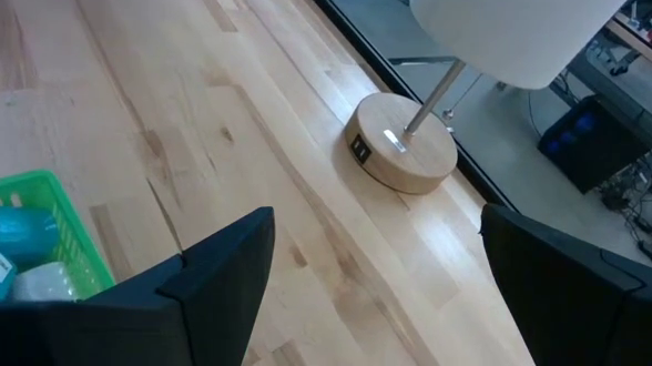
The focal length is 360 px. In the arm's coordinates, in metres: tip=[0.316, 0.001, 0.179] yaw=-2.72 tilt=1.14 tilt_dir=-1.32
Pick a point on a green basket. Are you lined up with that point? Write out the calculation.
Green basket: at (33, 186)
Spot straight below the gripper: below the picture
Gap right in the picture ~ -0.158 m
Gap up in the picture ~ 0.071 m
Picture right, in the arm's axes = (cos(yaw), sin(yaw)) = (cos(-2.72), sin(-2.72)) = (-0.912, -0.409)
Picture up, in the arm's axes = (-sin(yaw), cos(yaw)) = (0.409, -0.912)
Move = gap right * picture right + gap up * picture up = -0.158 * (-0.912, -0.409) + 0.071 * (0.409, -0.912) = (0.173, 0.000) m
Goal = tip + move = (0.316, 0.001) + (0.173, 0.000) = (0.489, 0.001) m
Distance to move = sqrt(0.173**2 + 0.000**2) = 0.173 m
Lined up (within 0.02 m)? 0.173 >= 0.02, so no
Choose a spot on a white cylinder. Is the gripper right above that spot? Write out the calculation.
White cylinder: at (516, 17)
Spot straight below the gripper: below the picture
Gap right in the picture ~ 0.112 m
Gap up in the picture ~ 0.200 m
Picture right, in the arm's axes = (cos(yaw), sin(yaw)) = (cos(-2.72), sin(-2.72)) = (-0.912, -0.409)
Picture up, in the arm's axes = (-sin(yaw), cos(yaw)) = (0.409, -0.912)
Move = gap right * picture right + gap up * picture up = 0.112 * (-0.912, -0.409) + 0.200 * (0.409, -0.912) = (-0.020, -0.228) m
Goal = tip + move = (0.316, 0.001) + (-0.020, -0.228) = (0.296, -0.227) m
Distance to move = sqrt((-0.020)**2 + (-0.228)**2) = 0.229 m
Lined up (within 0.02 m)? 0.229 >= 0.02, so no
